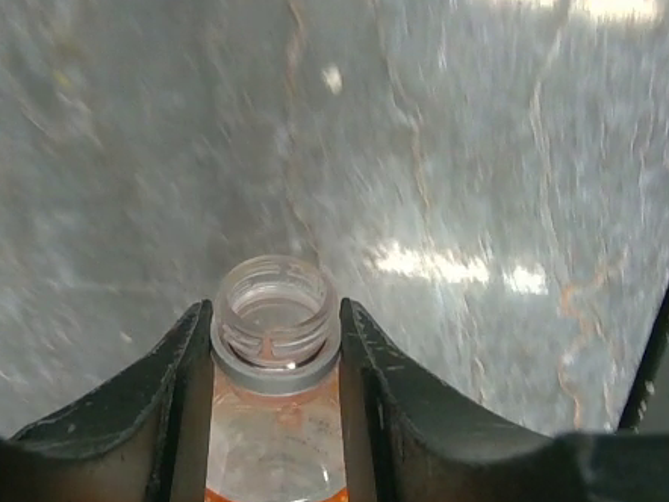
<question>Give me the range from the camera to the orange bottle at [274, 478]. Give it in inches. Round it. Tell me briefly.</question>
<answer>Maybe 6 inches.</answer>
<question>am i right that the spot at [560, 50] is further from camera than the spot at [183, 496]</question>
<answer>yes</answer>
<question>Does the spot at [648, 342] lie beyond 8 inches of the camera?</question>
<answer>yes</answer>
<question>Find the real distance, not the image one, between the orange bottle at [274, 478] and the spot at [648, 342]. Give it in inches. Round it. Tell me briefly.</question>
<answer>Around 7 inches.</answer>
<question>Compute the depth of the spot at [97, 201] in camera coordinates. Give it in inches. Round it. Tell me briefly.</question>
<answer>It's about 9 inches away.</answer>
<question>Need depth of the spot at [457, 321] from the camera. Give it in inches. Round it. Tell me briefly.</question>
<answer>Around 10 inches.</answer>
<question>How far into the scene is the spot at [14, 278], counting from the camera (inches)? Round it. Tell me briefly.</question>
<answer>I'd say 9 inches.</answer>
